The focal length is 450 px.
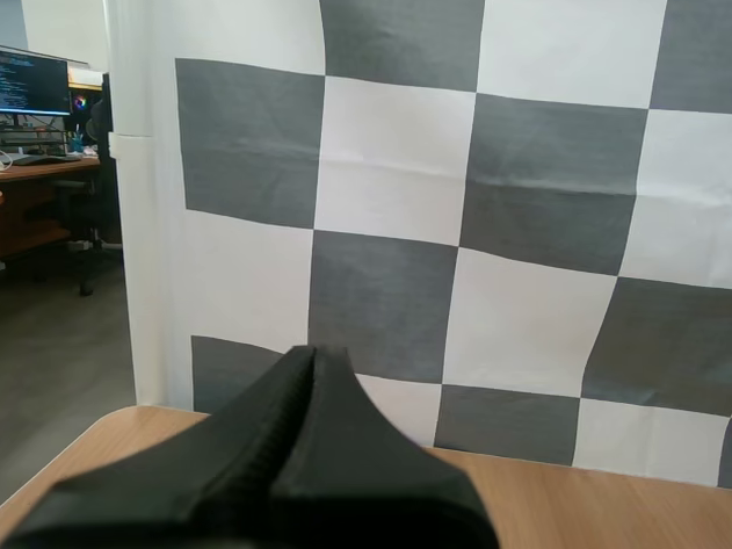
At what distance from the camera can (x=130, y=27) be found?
0.441 meters

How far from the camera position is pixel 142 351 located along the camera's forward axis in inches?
21.45

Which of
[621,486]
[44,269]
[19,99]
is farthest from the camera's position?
[19,99]

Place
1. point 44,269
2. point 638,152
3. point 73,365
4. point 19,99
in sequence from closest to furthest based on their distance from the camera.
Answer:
point 638,152
point 73,365
point 44,269
point 19,99

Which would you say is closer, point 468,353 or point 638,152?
point 638,152

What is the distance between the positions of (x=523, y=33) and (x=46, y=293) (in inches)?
114.23

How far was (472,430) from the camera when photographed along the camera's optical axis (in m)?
0.509

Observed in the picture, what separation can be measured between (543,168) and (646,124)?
9.6 cm

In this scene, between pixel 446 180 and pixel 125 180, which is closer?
pixel 446 180

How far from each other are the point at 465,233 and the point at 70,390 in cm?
179.0

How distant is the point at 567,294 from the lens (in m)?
0.451

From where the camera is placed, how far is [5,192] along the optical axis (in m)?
2.509

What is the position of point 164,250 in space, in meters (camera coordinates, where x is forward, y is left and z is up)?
(0.515, 0.230, 0.028)

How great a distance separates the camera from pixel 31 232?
8.848 ft

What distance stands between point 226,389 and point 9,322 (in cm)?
224.2

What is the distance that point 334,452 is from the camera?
0.068 metres

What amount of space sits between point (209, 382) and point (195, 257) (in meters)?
0.160

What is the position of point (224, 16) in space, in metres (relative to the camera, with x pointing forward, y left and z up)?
(0.433, 0.137, 0.250)

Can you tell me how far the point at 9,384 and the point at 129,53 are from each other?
178.1cm

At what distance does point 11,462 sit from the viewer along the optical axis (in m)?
1.342

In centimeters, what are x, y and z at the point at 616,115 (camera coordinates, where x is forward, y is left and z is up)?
(40.1, -22.7, 14.4)

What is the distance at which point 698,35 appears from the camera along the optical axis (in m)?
0.382
